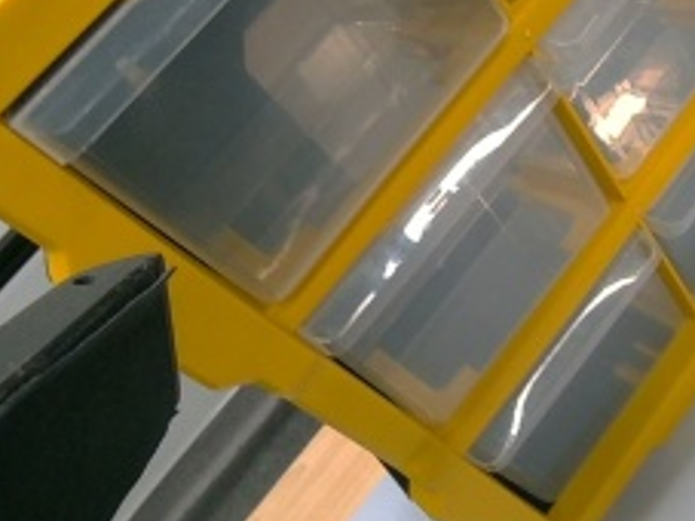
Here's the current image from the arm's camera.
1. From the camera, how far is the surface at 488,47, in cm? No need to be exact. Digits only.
20
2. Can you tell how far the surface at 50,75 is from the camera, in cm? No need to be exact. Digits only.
15
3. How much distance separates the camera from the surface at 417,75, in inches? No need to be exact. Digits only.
8
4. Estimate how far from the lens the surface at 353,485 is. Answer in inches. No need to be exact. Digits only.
18
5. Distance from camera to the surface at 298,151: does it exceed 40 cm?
nope
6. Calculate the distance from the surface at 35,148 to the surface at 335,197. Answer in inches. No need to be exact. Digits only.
3
